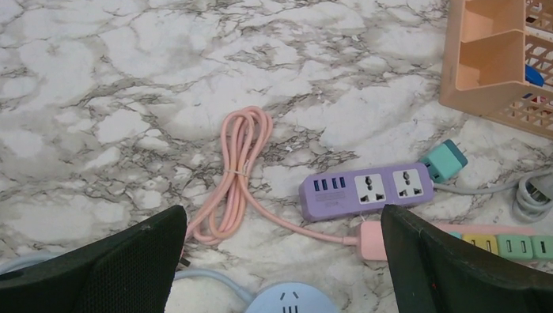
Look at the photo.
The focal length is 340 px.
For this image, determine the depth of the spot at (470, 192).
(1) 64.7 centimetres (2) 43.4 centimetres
(2) 43.4 centimetres
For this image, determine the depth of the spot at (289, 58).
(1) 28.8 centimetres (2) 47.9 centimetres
(2) 47.9 centimetres
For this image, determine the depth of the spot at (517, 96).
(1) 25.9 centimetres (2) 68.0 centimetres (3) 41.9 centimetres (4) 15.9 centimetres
(3) 41.9 centimetres
